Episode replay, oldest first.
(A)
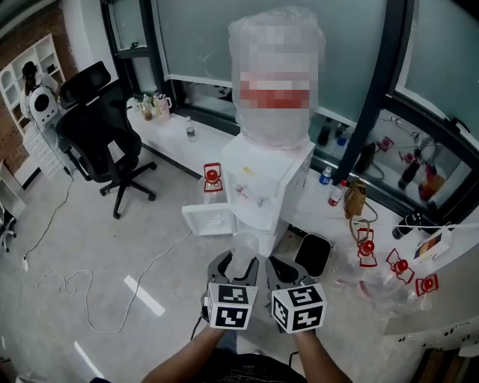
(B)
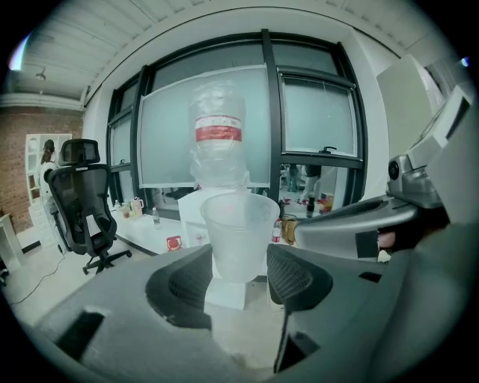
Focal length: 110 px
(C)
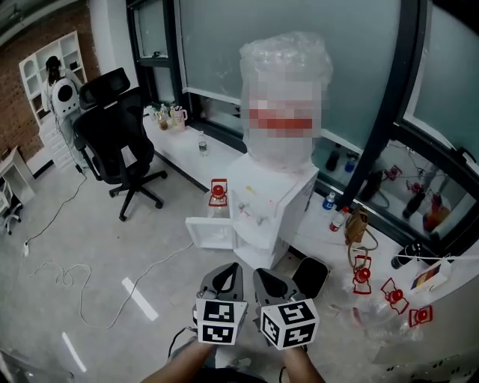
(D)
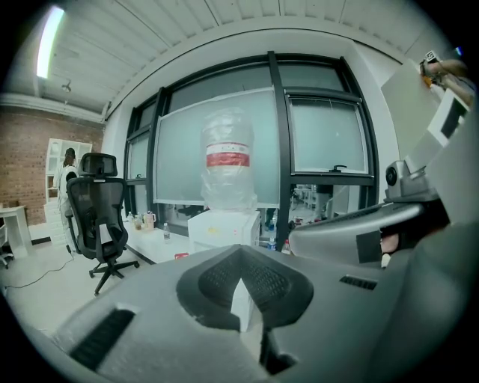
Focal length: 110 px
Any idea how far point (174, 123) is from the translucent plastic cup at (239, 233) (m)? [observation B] about 1.377 meters
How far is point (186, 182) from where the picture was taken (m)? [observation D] about 1.225 meters
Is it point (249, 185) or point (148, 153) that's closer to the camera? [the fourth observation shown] point (249, 185)
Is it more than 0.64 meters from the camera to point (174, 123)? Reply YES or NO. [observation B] YES
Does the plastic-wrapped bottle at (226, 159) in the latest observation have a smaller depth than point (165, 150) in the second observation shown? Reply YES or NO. YES
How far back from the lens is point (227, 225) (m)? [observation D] about 0.424 meters
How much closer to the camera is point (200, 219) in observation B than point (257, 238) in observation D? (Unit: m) 0.130 meters
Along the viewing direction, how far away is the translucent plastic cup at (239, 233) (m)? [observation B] about 0.075 meters
